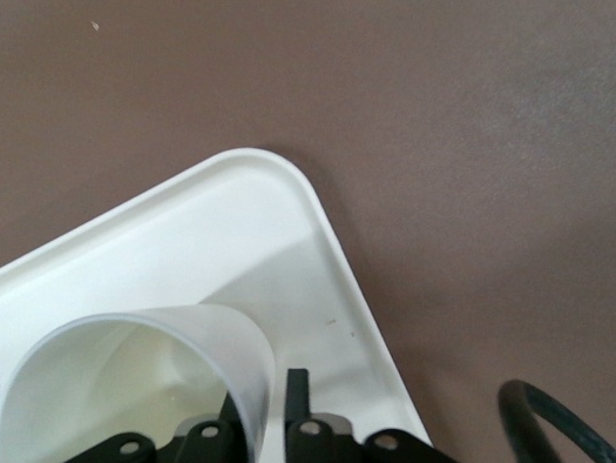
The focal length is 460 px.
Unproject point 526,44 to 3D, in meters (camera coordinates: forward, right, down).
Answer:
(0.189, 0.091, -0.078)

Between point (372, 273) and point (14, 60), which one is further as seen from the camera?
point (14, 60)

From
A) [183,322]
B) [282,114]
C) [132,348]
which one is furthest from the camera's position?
[282,114]

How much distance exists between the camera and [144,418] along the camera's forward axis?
18.3 cm

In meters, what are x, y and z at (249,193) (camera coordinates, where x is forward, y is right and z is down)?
(0.202, -0.026, -0.017)

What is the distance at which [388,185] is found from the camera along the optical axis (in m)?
0.20

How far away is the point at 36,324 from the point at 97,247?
0.170 feet

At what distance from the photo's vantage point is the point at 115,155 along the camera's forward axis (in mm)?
217

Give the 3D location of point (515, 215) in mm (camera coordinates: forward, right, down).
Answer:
(190, 86, -7)

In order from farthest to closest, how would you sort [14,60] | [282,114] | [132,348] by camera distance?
[14,60], [282,114], [132,348]

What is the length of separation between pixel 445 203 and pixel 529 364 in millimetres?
75

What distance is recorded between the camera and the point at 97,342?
158 millimetres

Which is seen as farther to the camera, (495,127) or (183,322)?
(495,127)

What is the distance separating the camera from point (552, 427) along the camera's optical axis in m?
0.19

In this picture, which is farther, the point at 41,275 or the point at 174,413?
the point at 41,275

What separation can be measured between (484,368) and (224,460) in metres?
0.13

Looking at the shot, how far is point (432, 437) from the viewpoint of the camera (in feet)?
0.64

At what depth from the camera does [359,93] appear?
7.84 inches

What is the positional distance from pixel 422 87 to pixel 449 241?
0.07 meters

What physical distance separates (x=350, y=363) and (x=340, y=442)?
0.08 metres

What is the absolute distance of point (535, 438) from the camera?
0.373ft

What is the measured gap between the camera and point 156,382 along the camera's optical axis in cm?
19.3

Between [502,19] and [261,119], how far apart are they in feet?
0.36
